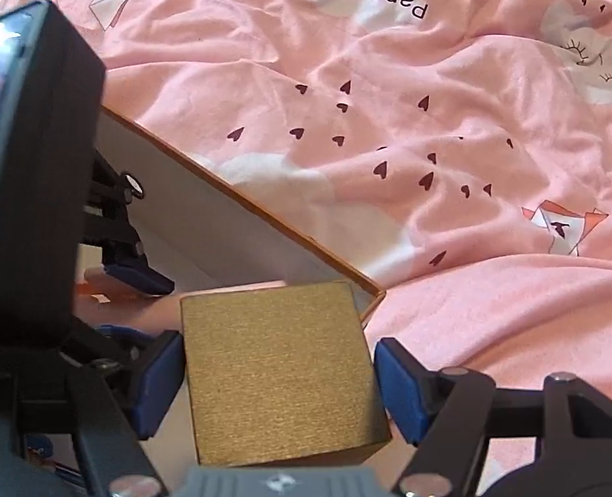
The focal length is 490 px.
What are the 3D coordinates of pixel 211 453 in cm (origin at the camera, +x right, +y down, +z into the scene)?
(-2.3, 5.0, 11.3)

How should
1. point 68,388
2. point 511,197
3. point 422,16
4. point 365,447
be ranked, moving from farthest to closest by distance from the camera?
point 422,16
point 511,197
point 365,447
point 68,388

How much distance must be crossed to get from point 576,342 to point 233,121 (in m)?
0.290

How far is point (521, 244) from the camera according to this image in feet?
1.183

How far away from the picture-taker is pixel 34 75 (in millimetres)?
102

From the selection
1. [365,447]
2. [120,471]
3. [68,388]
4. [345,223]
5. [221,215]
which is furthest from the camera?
[345,223]

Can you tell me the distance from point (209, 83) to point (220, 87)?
0.033 feet

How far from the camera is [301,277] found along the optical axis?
26.4 centimetres

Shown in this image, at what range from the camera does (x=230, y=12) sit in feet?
1.518

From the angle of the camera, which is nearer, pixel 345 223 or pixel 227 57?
pixel 345 223

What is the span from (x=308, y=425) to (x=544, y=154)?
0.430 meters

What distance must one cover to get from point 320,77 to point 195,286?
9.28 inches

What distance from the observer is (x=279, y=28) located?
1.548ft

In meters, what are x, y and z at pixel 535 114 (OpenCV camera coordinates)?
(0.245, -0.139, 0.473)

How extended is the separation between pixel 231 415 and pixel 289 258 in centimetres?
14.4

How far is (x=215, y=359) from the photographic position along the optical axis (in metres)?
0.129

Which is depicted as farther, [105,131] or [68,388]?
[105,131]

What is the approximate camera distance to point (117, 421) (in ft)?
0.247

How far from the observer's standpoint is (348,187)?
1.154ft

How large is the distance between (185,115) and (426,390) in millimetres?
324

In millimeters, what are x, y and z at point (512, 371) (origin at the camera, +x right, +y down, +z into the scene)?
(117, 70, 258)

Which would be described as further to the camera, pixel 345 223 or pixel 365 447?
pixel 345 223

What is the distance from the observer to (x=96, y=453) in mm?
64
